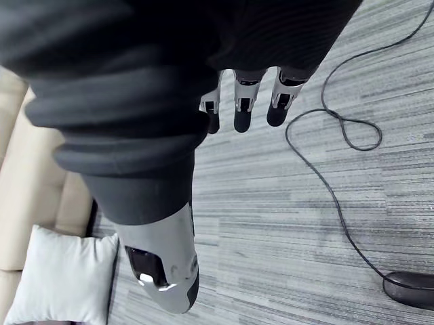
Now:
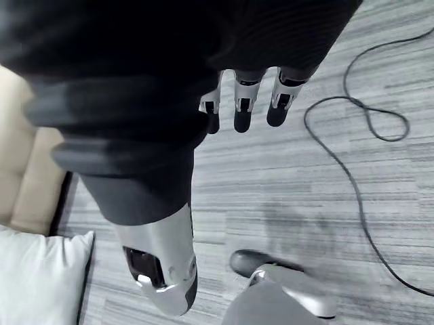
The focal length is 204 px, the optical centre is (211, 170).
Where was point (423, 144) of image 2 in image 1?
[395, 153]
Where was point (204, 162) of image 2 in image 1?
[202, 173]
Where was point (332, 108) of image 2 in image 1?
[311, 120]
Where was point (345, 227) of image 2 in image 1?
[318, 232]
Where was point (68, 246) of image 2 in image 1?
[99, 245]
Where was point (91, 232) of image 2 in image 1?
[116, 234]
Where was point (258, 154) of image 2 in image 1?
[245, 165]
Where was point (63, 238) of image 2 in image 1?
[95, 239]
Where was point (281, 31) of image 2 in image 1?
on the gripper
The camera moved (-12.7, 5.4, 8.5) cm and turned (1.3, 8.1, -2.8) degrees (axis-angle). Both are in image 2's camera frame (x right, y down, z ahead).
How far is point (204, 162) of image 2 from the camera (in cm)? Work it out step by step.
Same point in image 1: (202, 173)
Lens distortion: small
Corrected for the turn = (202, 173) rotated by (-1.3, -8.1, 2.8) degrees = (172, 177)
Shift in x = 172 − 204 = -32 px
Pixels from centre = 172 − 211 = -39 px
Depth = (focal length × move right − pixels from centre × move ahead) ÷ shift = (204 × (-12.7) − (-39) × 8.5) ÷ (-32) = (-2590.8 − (-331.5)) ÷ (-32) = -2259.3 ÷ (-32) = 70.6 cm
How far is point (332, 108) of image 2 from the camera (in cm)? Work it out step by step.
Same point in image 1: (311, 120)
Lens distortion: small
Corrected for the turn = (311, 120) rotated by (-1.3, -8.1, 2.8) degrees = (279, 132)
Shift in x = 279 − 332 = -53 px
Pixels from centre = 279 − 211 = 68 px
Depth = (focal length × move right − pixels from centre × move ahead) ÷ shift = (204 × (-12.7) − 68 × 8.5) ÷ (-53) = (-2590.8 − 578) ÷ (-53) = -3168.8 ÷ (-53) = 59.8 cm
